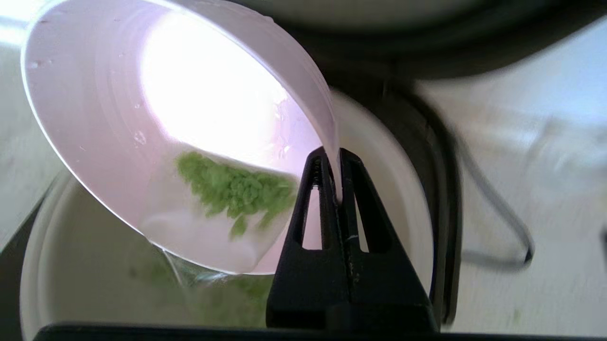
I'm trying to tell which is farther from the camera, the spot at column 10, row 96 or the spot at column 186, row 251.
Answer: The spot at column 10, row 96
I'm trying to tell which is farther from the camera, the spot at column 521, row 206 or the spot at column 49, row 72.
Answer: The spot at column 521, row 206
How far away from the viewer does the spot at column 566, row 256 sit?
Answer: 37 cm
The spot at column 10, row 96 to the spot at column 78, row 88, how far?
Answer: 44 cm
Roughly how much farther back than the spot at column 78, row 88 is the spot at column 5, row 143?
Answer: 25 cm
How long would a straight line from the spot at column 49, row 72 to the spot at column 5, row 143 be?
Answer: 39 cm
Taking depth into account, what's the distance between the spot at column 521, row 206 and the spot at column 186, row 251?
Answer: 42 cm
